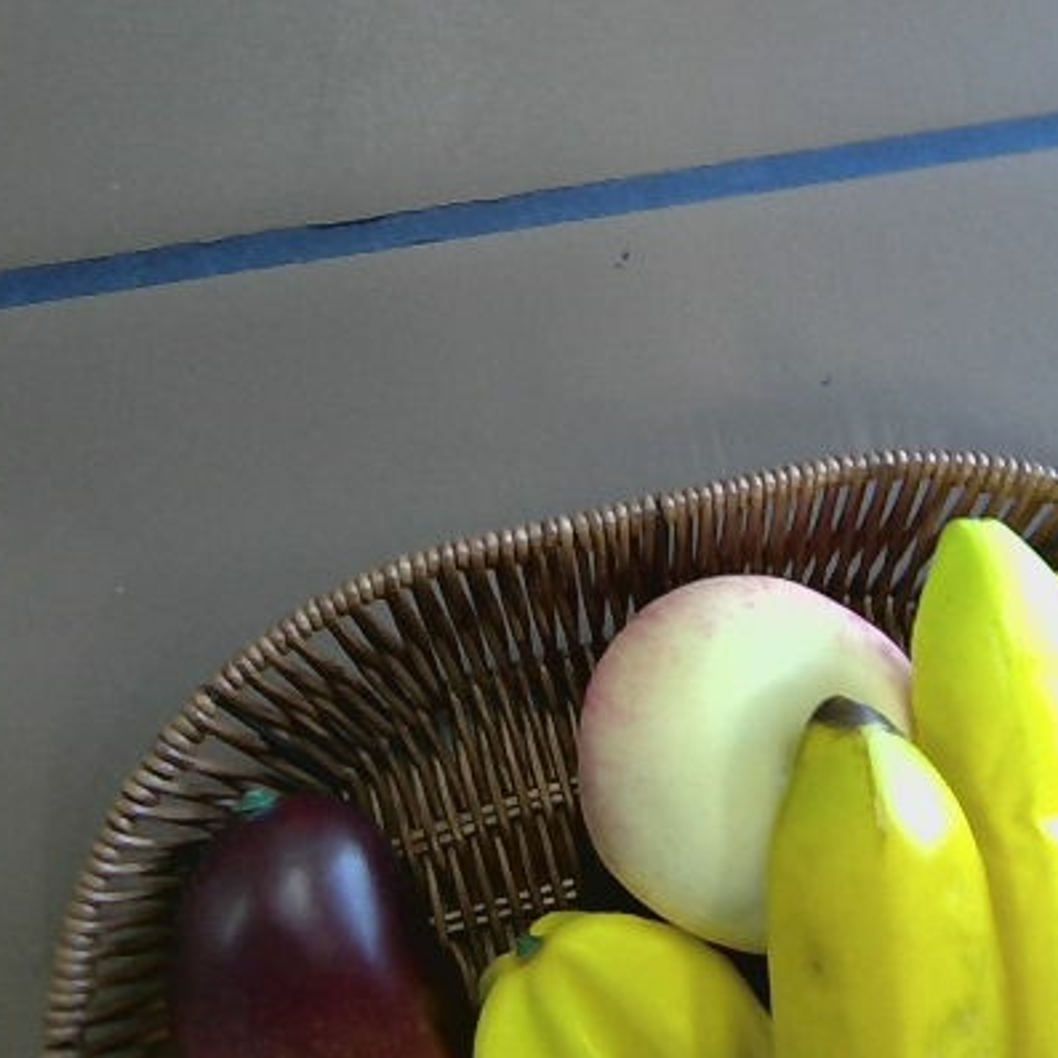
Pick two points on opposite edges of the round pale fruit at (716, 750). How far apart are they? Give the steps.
Actual size ≈ 7.4 cm
Edge pixels: (626, 886), (820, 595)
Size in pixels = √((820 - 626)² + (886 - 595)²) = 350 px
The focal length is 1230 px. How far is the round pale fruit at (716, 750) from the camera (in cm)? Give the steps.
Depth = focal length · actual size / size in pixels = 1230 · 7.4 / 350 = 26.0 cm
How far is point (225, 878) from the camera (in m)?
0.262
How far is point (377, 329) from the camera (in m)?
0.328
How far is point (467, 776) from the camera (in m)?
0.310
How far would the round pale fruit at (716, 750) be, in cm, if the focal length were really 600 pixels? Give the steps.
Depth = focal length · actual size / size in pixels = 600 · 7.4 / 350 = 12.7 cm
